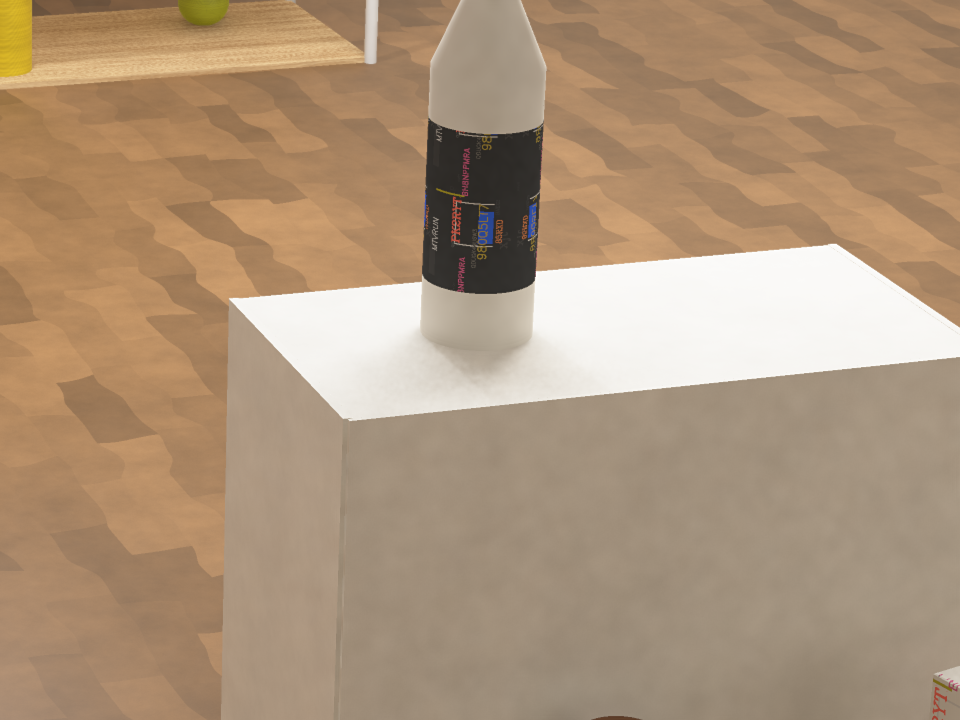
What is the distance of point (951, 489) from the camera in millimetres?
2371

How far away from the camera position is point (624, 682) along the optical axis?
2.33 m

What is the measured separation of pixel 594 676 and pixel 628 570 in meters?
0.08

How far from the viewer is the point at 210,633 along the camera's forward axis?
267.7cm

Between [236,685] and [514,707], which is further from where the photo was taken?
[236,685]

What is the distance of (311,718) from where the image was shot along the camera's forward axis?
7.534ft

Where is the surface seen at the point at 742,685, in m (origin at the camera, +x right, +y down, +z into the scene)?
(0.178, 0.221, 2.362)

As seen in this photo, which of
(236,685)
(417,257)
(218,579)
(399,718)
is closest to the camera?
(399,718)

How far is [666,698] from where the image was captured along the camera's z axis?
2342 millimetres

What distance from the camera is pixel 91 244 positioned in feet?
11.58

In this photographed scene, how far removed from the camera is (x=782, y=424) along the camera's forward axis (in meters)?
2.30

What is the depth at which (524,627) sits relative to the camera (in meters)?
2.28

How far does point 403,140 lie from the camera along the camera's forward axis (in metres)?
3.91

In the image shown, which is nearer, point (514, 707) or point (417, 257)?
point (514, 707)

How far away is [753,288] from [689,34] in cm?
198.3

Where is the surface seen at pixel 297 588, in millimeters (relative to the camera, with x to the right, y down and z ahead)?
(-121, 151, 2298)

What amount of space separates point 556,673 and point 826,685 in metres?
0.21

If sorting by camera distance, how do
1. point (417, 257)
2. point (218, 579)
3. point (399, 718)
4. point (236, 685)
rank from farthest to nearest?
point (417, 257), point (218, 579), point (236, 685), point (399, 718)

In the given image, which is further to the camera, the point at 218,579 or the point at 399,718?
the point at 218,579

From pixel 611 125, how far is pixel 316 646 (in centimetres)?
181.1

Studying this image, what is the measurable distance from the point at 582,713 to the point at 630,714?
36 millimetres

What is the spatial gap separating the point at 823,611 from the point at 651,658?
129 mm

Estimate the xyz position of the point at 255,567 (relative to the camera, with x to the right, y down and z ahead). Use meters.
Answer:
(-0.154, 0.142, 2.381)
